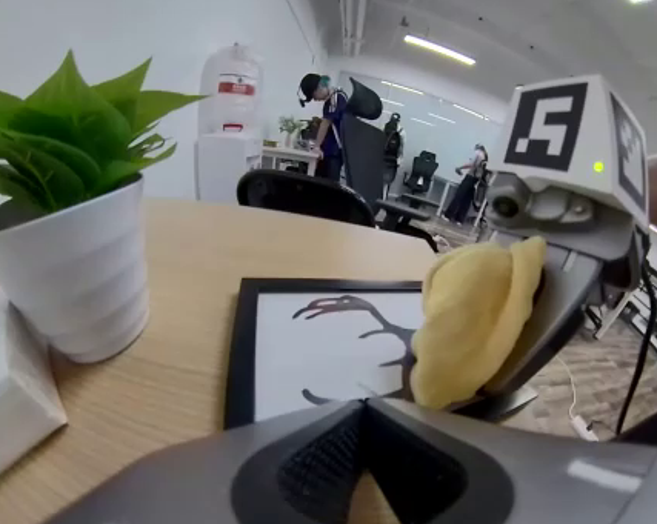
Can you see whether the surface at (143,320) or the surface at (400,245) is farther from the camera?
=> The surface at (400,245)
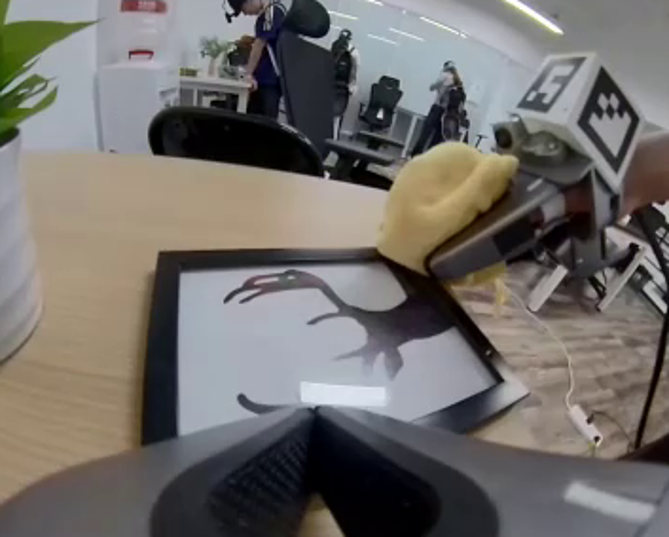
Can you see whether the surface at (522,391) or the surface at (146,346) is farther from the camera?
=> The surface at (522,391)
